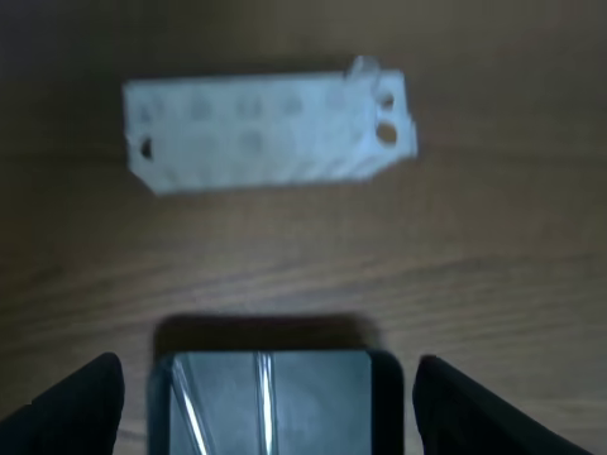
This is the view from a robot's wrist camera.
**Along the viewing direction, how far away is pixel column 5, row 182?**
Approx. 12.0 inches.

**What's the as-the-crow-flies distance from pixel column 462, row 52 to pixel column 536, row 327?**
Approx. 10.4 inches.

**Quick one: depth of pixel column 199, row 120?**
Approx. 10.0 inches.

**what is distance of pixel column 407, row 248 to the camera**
Approx. 14.6 inches.

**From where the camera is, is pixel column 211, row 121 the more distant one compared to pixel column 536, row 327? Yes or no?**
No.

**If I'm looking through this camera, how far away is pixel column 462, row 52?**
Approx. 15.9 inches.

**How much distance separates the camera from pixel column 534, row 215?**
Approx. 15.7 inches.

